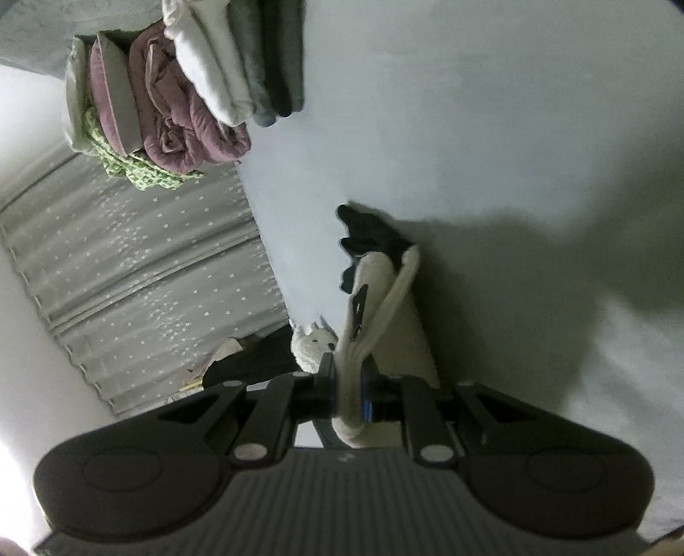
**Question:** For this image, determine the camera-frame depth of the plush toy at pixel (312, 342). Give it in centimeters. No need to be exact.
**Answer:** 77 centimeters

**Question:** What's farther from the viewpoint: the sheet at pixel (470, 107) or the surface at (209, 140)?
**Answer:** the surface at (209, 140)

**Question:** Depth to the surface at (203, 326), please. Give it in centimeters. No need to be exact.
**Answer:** 248 centimeters

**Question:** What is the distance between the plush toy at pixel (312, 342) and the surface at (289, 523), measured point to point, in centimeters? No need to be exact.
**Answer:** 74 centimeters

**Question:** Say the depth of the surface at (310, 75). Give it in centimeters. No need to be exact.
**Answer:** 29 centimeters

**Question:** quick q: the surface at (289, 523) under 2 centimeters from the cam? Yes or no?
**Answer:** no

